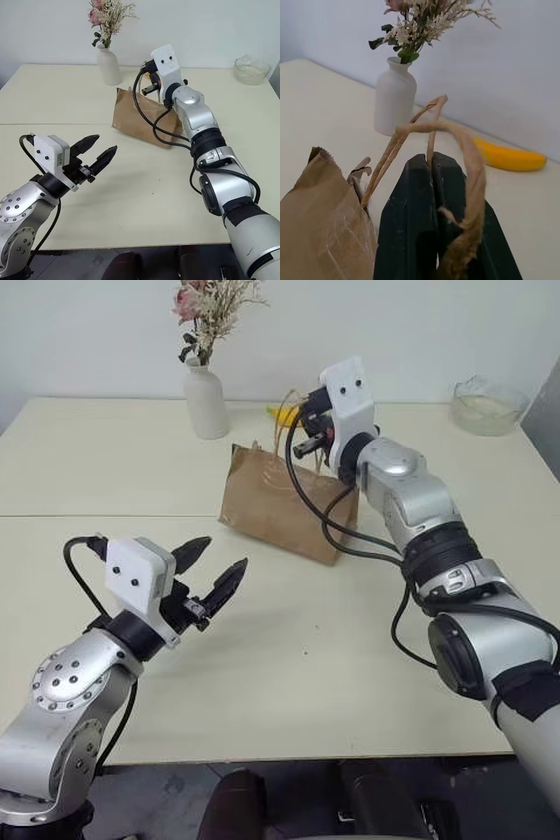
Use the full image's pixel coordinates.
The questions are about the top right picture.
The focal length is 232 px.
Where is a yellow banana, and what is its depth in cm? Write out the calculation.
Position in the image: (510, 157)
Edges: (505, 170), (510, 148)
Span in the image = sqrt((510 - 505)**2 + (170 - 148)**2) = 23 px
Actual span ~ 4.1 cm
Depth = focal length * actual span / span in the image = 232 * 4.1 / 23 = 41.4 cm
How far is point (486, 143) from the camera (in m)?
0.433
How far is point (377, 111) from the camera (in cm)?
45.7
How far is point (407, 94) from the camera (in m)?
0.424
